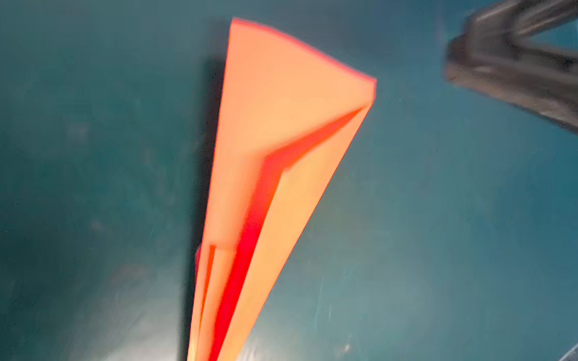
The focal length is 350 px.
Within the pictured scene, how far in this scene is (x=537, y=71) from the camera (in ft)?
0.385

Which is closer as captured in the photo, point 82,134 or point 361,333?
point 82,134

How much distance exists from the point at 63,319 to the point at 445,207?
27.6cm

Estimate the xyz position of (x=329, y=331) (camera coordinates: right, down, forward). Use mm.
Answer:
(24, 88, 214)

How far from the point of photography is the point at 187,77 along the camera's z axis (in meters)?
0.173

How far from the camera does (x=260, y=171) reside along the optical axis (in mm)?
174

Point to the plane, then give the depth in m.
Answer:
[271, 152], 0.177 m

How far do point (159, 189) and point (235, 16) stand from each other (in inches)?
3.89

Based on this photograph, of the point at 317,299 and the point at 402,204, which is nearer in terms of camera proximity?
the point at 317,299

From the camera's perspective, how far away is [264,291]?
7.07 inches

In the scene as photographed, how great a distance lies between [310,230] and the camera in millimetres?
211

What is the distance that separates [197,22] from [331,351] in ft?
0.630

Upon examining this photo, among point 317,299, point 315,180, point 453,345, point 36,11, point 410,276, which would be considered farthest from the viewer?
point 453,345

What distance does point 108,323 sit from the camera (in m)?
0.141

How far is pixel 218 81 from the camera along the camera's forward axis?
0.183m

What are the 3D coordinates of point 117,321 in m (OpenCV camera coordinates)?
(-0.076, 0.058, 0.143)

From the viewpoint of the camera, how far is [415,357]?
26.2 cm

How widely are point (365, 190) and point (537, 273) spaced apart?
10.49 inches
